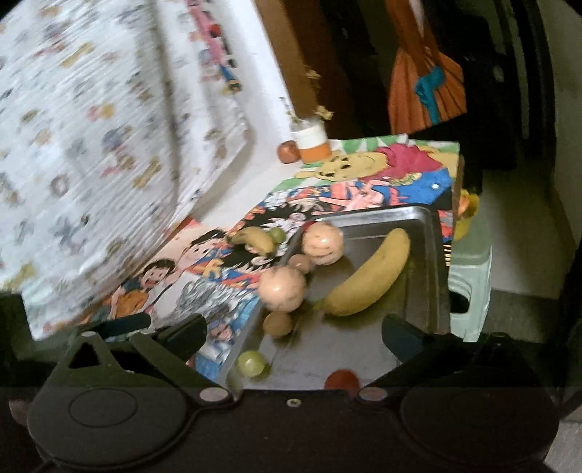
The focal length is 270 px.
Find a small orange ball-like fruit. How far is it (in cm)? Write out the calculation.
Position in the image: (287, 151)
Edges: (284, 141), (291, 163)
Size in the image = √((291 - 284)² + (163 - 141)²) = 23 px
Actual size ≈ 6.3 cm
Distance from the camera = focal length · actual size / size in the image = 270 · 6.3 / 23 = 74.0 cm
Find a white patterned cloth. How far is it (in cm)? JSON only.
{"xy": [91, 145], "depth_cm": 34.2}
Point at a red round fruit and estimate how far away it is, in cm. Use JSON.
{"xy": [342, 378], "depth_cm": 19.0}
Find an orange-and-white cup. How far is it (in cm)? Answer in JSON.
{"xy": [312, 140], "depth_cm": 62.3}
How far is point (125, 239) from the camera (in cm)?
43.2
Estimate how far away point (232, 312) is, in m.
0.326
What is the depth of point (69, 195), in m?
0.331
